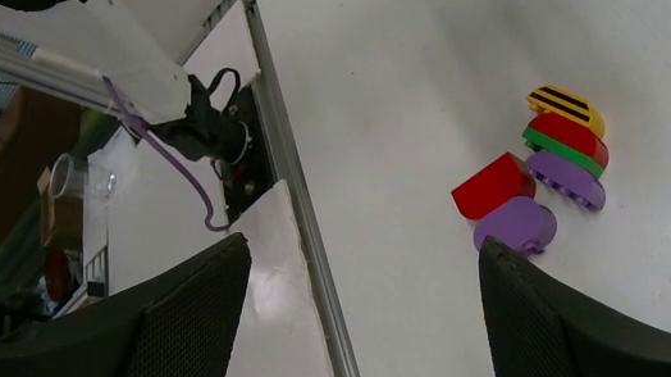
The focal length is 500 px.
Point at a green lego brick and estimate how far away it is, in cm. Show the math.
Position in the image: (535, 141)
Opposite edges: (523, 135), (603, 170)
Apparent size = √((603 − 523)² + (170 − 135)²) = 87 px
Real size ≈ 6.9 cm
Depth = focal length × real size / apparent size = 500 × 6.9 / 87 = 39.7 cm
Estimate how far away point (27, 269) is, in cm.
348.6
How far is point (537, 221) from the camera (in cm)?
39.2
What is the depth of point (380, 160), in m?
0.560
